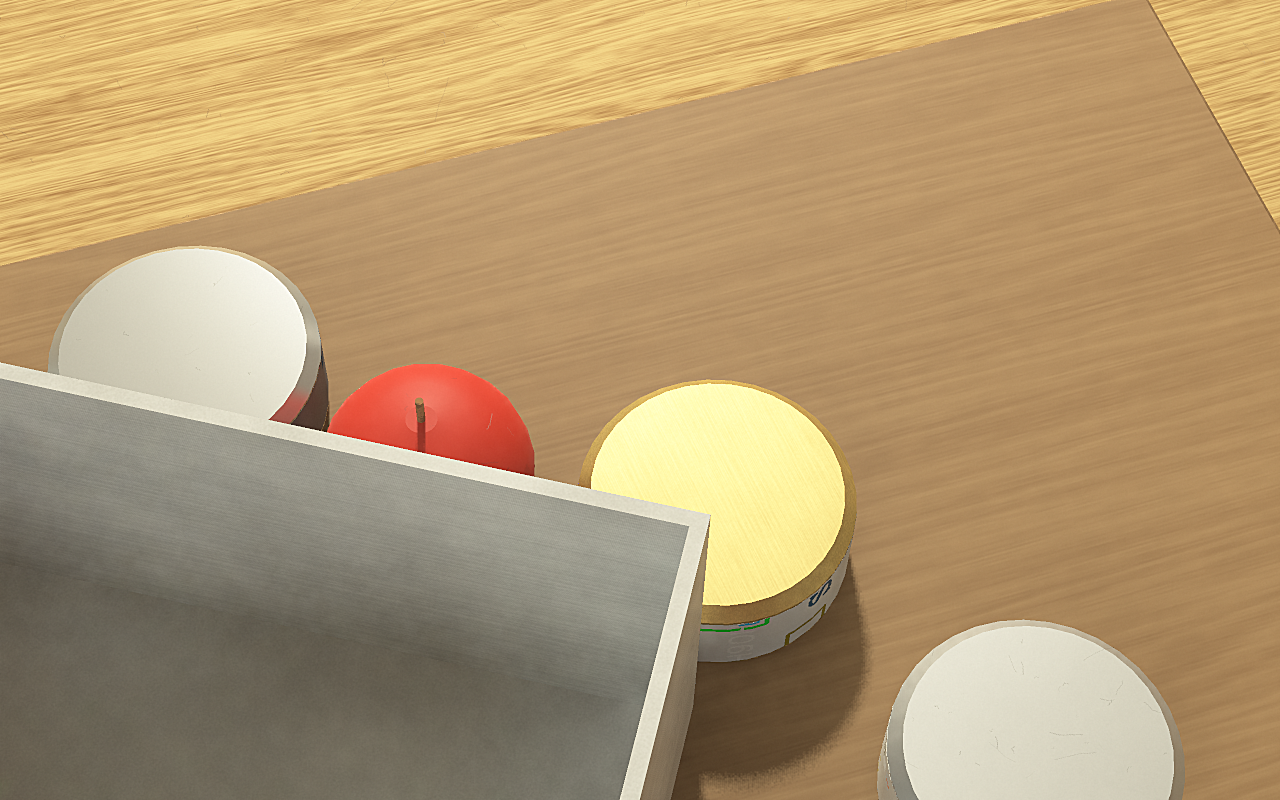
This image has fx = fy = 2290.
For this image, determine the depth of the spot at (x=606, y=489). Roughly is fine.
about 693 millimeters
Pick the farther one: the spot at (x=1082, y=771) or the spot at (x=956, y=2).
the spot at (x=956, y=2)
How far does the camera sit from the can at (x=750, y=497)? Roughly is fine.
about 692 millimeters
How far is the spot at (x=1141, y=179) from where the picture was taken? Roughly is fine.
about 803 millimeters
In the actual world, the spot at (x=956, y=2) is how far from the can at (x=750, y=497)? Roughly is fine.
about 1178 millimeters
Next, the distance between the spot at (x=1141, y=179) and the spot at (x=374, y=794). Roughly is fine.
about 344 millimeters
